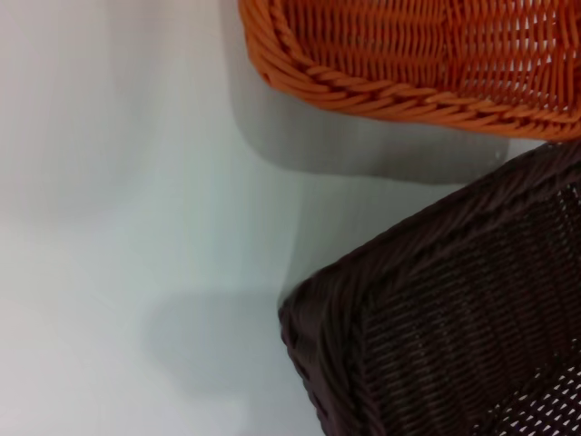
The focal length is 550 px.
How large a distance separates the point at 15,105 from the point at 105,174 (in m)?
0.05

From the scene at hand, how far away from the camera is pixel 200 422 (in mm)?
282

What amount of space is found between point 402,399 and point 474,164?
0.16 metres

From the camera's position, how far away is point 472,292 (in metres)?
0.36

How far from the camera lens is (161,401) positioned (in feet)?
0.89

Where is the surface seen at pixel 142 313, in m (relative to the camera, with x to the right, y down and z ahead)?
(-0.075, 0.046, 0.268)

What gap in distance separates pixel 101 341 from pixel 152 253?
4.7cm

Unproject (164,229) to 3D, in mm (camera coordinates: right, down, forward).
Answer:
(-65, 5, 273)

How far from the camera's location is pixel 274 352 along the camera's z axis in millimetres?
301

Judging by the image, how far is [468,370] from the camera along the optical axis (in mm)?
358

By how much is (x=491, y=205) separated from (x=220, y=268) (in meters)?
0.14

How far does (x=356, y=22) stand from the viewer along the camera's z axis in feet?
1.01

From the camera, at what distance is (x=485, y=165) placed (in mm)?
377

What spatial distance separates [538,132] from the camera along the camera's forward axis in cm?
27.1

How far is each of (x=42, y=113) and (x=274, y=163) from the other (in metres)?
0.12

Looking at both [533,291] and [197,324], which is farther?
[533,291]

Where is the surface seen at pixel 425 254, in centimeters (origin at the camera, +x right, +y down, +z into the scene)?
(5.2, 1.4, 22.2)

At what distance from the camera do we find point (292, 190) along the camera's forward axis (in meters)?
0.31

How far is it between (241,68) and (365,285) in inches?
5.68

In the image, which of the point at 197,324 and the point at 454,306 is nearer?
the point at 197,324

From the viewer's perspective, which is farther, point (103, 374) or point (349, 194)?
point (349, 194)
